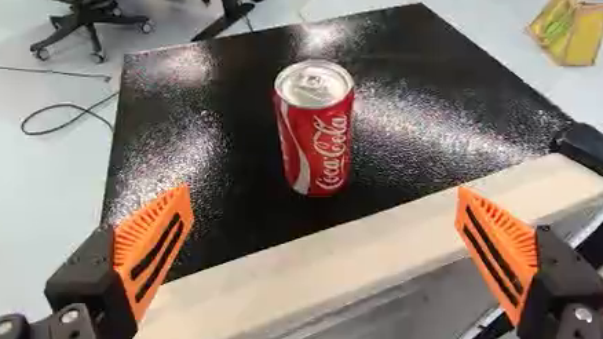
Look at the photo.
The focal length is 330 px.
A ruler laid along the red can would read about 11.5 cm.
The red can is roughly 5.4 cm across.
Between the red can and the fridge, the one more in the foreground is the red can.
